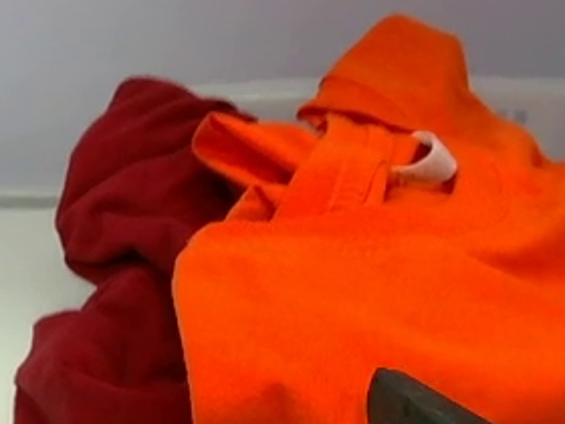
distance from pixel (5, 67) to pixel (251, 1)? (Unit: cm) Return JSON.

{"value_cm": 16.7}

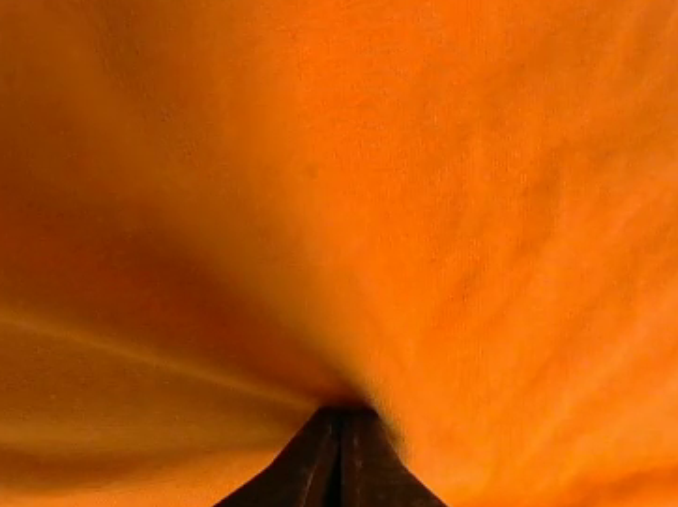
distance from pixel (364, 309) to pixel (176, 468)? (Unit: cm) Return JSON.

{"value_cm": 5.0}

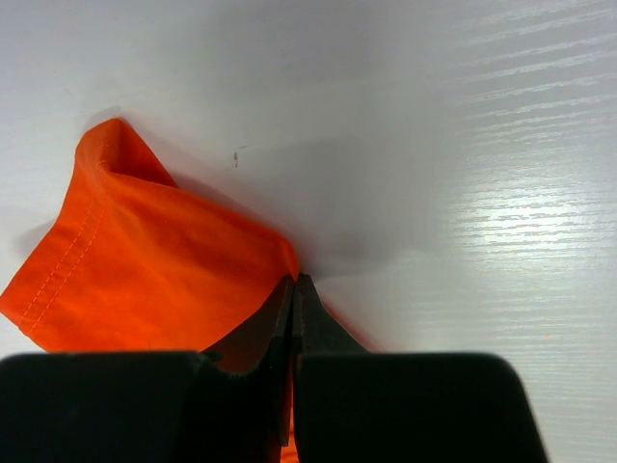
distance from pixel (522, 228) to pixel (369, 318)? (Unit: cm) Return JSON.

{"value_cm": 6.6}

